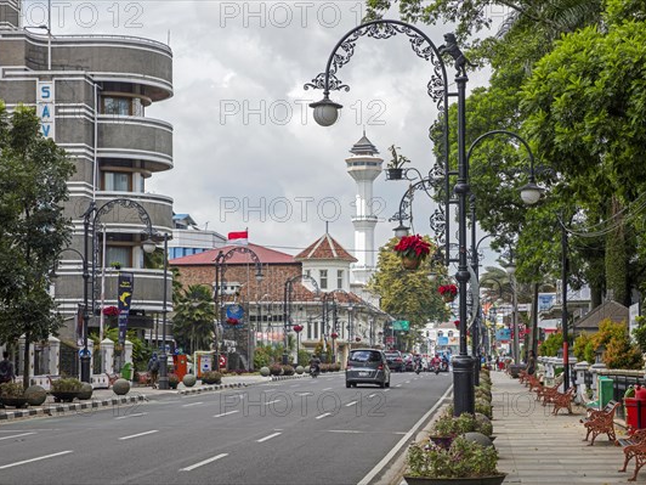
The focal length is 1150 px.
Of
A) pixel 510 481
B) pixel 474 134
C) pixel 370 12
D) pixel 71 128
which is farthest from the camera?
pixel 71 128

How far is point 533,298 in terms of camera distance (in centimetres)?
6827

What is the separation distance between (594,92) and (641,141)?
129cm

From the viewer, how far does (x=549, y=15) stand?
3103 cm

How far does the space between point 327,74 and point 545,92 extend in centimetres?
372

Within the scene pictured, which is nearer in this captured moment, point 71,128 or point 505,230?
point 505,230

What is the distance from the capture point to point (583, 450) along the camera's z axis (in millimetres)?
20921

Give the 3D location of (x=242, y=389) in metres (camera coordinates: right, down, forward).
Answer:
(-3.66, 6.66, 52.21)

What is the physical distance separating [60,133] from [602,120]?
2216 inches

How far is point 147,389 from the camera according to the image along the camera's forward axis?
5221cm

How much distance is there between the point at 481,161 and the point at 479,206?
1939 mm

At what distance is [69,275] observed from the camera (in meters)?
70.7

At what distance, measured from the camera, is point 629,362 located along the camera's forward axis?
99.7 ft

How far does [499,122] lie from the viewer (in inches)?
1903

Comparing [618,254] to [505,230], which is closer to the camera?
[618,254]

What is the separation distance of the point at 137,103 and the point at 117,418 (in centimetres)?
4664

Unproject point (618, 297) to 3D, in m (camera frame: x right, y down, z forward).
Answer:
(10.78, 1.99, 41.79)

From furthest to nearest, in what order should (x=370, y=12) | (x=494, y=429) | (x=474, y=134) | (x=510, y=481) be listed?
(x=474, y=134), (x=370, y=12), (x=494, y=429), (x=510, y=481)

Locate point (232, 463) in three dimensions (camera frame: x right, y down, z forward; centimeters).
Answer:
(-144, 352, 1832)

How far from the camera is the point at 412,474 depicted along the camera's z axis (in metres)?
13.3

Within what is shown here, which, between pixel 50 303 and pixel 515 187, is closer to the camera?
pixel 50 303

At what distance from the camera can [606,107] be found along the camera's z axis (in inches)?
674

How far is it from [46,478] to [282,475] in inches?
131
